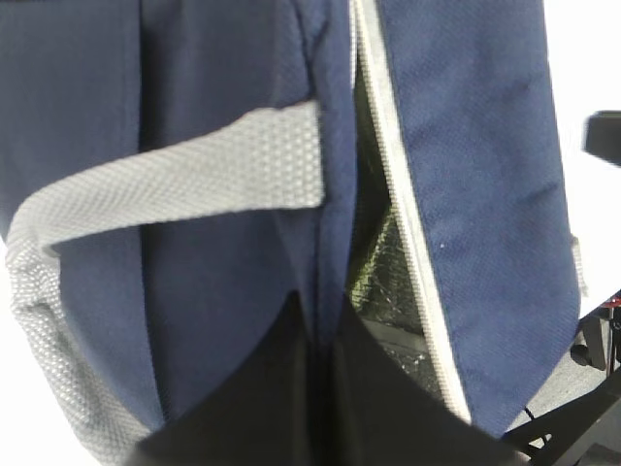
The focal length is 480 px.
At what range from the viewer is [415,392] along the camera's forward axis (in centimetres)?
7.5

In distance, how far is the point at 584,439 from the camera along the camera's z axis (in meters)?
0.484

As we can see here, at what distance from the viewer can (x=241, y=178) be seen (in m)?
0.101

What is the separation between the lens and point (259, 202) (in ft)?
0.328

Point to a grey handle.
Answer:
[174,184]

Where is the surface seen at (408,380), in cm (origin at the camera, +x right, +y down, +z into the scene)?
(1.6, 2.7, 8.0)

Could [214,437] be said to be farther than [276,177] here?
No

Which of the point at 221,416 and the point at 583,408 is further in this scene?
the point at 583,408

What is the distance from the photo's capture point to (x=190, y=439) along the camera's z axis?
2.32 inches

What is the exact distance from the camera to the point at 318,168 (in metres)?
0.098

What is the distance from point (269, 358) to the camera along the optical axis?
0.085 m

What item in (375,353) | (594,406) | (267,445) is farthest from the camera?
(594,406)

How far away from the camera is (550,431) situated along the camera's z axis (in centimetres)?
51.1

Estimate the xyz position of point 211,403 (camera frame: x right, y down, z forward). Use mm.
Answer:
(-14, 27, 70)

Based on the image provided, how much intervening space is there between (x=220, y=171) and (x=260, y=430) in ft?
0.185

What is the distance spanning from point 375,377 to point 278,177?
0.142 ft

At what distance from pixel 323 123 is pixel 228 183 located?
0.078 feet

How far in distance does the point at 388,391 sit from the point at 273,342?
2.5 cm
